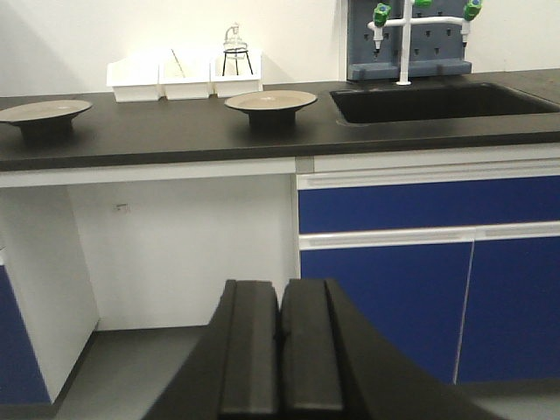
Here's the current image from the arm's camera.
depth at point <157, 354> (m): 1.43
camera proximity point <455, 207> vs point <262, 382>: point <262, 382>
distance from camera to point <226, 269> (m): 1.43
